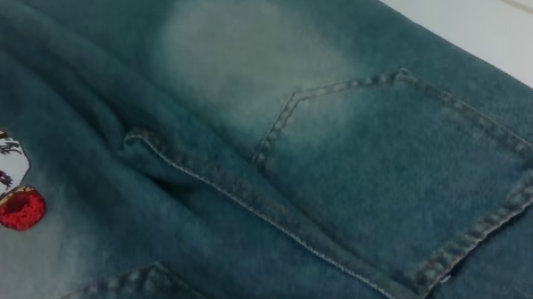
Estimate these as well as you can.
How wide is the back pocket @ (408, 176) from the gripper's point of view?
5.0 in
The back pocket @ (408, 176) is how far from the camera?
13.5 in
